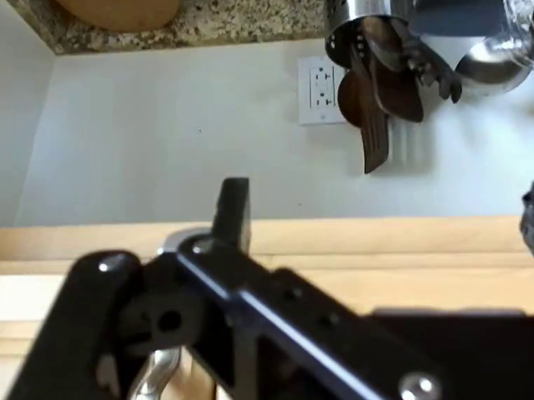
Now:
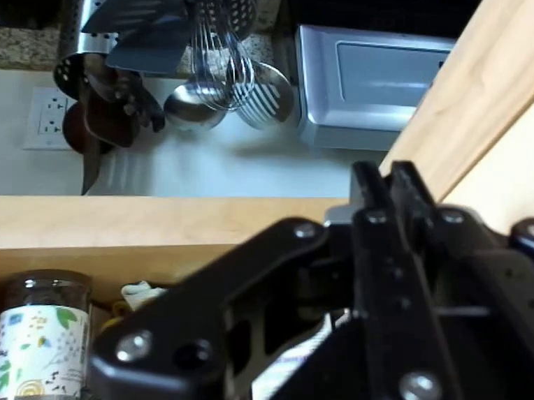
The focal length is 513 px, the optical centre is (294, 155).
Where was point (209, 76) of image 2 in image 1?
[512, 26]
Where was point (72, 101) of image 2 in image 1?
[341, 70]
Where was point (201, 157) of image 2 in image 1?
[489, 120]
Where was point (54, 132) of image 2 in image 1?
[326, 105]
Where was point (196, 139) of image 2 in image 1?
[481, 99]
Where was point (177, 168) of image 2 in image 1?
[463, 136]
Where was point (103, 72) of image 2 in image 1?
[386, 38]
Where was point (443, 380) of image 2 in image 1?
on the gripper
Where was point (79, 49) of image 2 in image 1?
[351, 14]
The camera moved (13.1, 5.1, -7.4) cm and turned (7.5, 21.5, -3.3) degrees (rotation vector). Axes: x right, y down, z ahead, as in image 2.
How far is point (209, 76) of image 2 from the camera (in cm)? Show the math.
In image 1: (512, 26)
Lens distortion: small
Without the rotation = (512, 26) rotated by (-7.5, -21.5, 3.3) degrees = (310, 110)
Parallax in x = 310 - 209 = 101 px
Pixels from centre = 310 - 294 = 16 px
Depth = (focal length * move right - pixels from centre * move ahead) / parallax = (513 * 13.1 - 16 * (-7.4)) / 101 = (6720.3 - (-118.4)) / 101 = 6838.7 / 101 = 67.7 cm
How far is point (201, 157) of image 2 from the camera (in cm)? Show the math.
In image 1: (489, 120)
Lens distortion: small
Without the rotation = (489, 120) rotated by (-7.5, -21.5, 3.3) degrees = (287, 193)
Parallax in x = 287 - 201 = 86 px
Pixels from centre = 287 - 294 = -7 px
Depth = (focal length * move right - pixels from centre * move ahead) / parallax = (513 * 13.1 - (-7) * (-7.4)) / 86 = (6720.3 - 51.8) / 86 = 6668.5 / 86 = 77.5 cm
